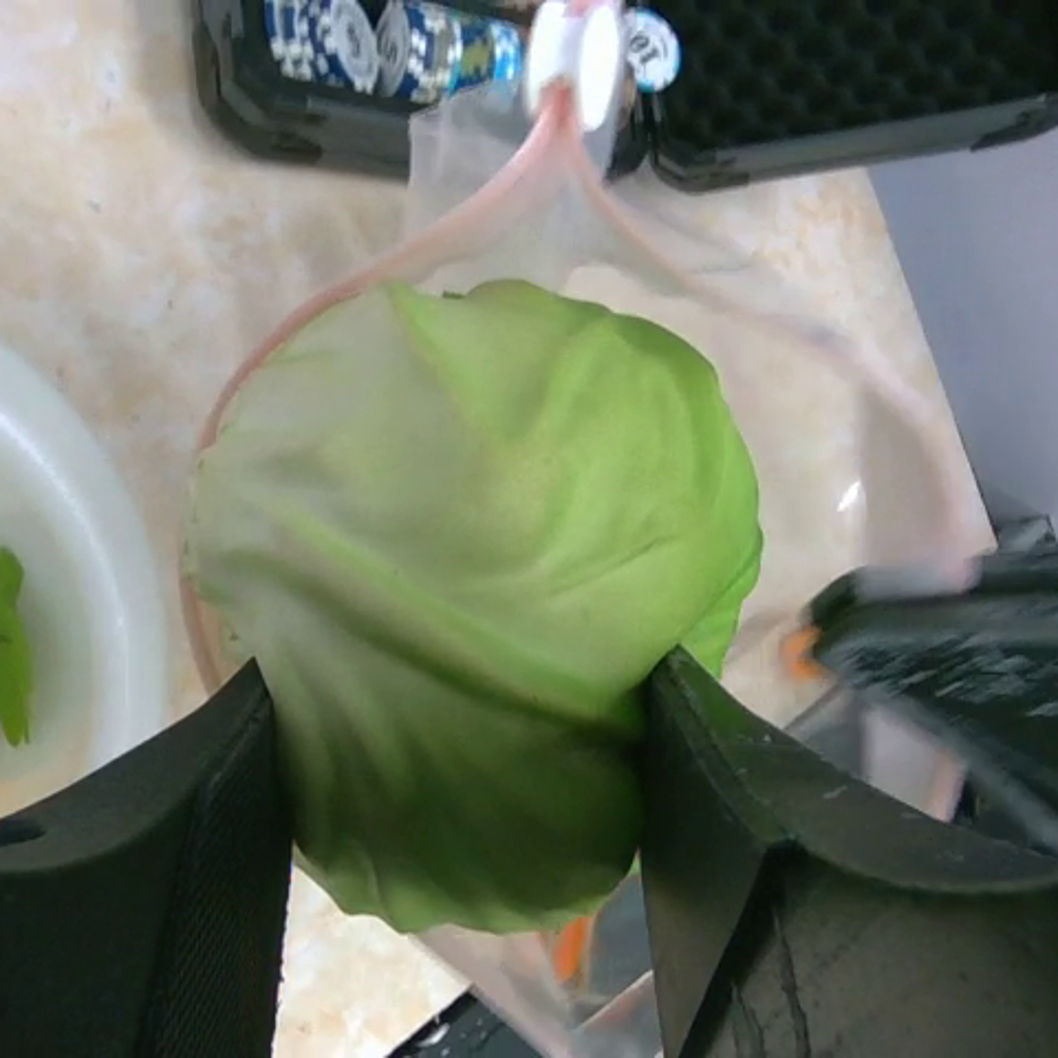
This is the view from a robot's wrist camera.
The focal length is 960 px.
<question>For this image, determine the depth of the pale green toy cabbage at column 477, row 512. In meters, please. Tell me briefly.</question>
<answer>The pale green toy cabbage at column 477, row 512 sits 0.110 m from the camera.</answer>
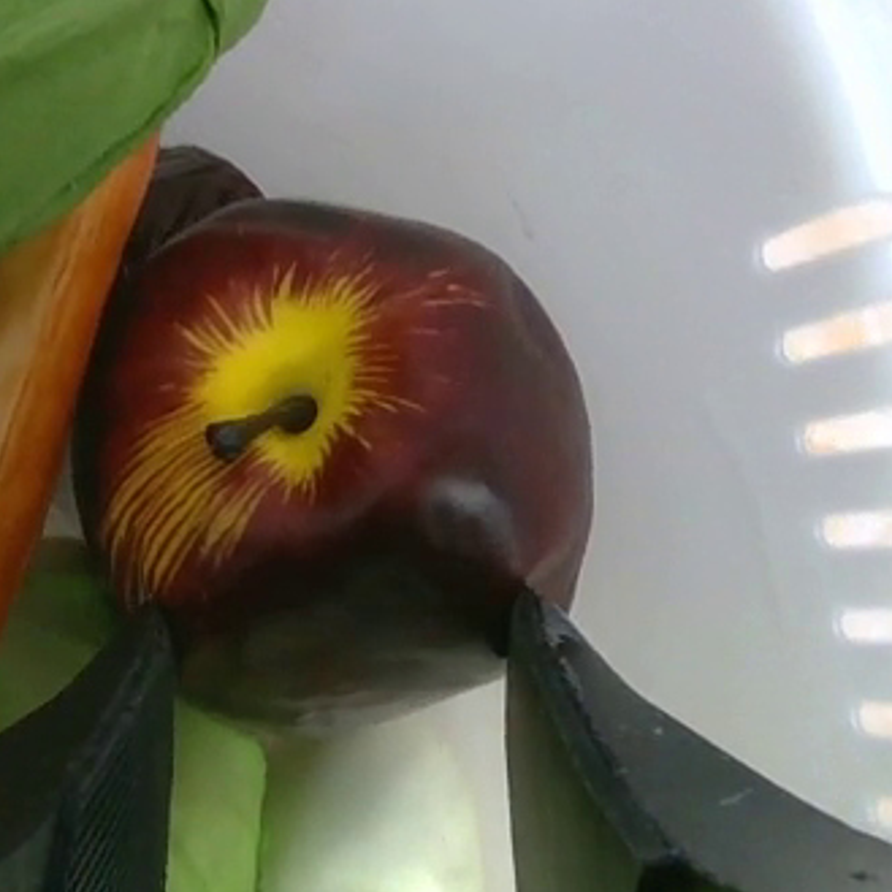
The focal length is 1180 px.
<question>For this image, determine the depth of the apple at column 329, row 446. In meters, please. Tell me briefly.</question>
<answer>The apple at column 329, row 446 sits 0.132 m from the camera.</answer>
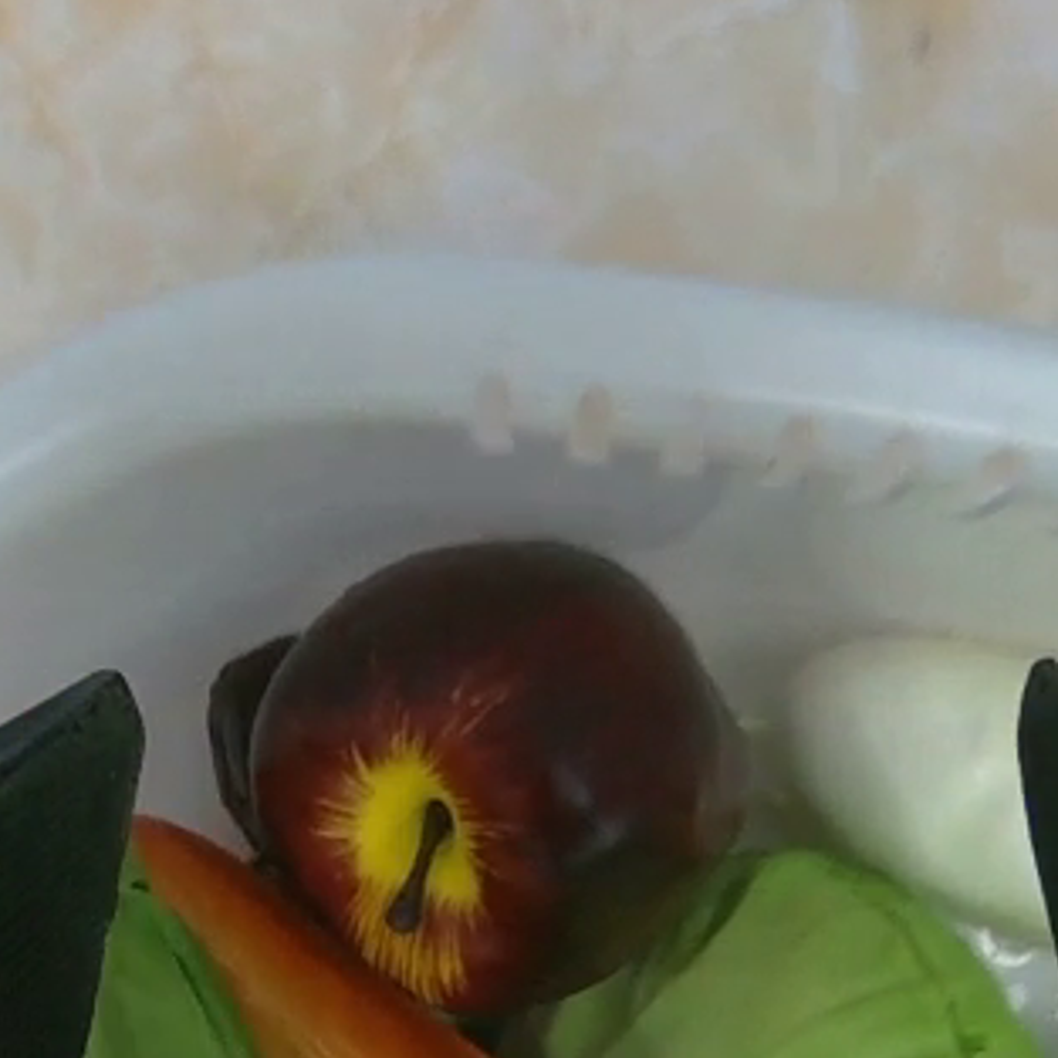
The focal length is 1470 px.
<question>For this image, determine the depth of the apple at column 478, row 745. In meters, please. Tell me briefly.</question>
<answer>The apple at column 478, row 745 sits 0.201 m from the camera.</answer>
